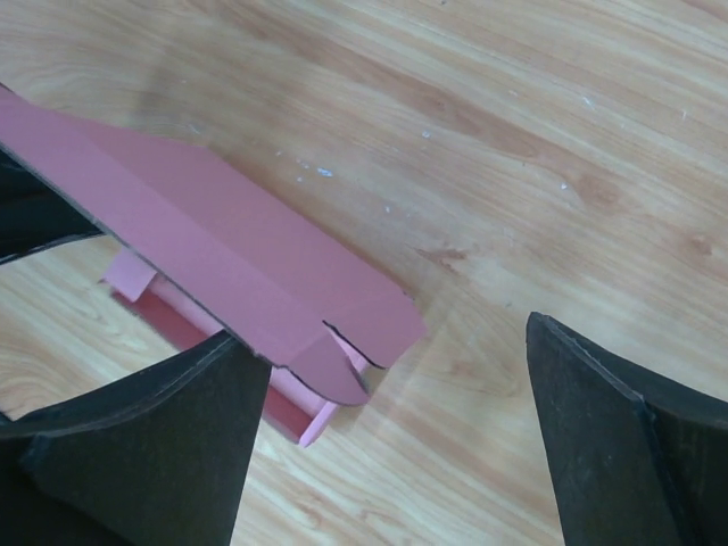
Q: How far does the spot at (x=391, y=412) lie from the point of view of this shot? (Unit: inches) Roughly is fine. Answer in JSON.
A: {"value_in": 9}
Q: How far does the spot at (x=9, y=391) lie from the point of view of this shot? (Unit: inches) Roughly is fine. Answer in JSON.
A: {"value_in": 12}
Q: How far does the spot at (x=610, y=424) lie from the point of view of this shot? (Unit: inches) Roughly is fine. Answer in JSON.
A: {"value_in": 3}
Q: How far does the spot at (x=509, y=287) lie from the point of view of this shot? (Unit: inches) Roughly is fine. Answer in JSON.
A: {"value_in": 9}
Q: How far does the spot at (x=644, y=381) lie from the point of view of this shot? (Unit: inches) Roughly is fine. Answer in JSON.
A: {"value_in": 3}
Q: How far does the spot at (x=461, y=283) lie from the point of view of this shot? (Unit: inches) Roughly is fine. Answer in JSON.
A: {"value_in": 9}
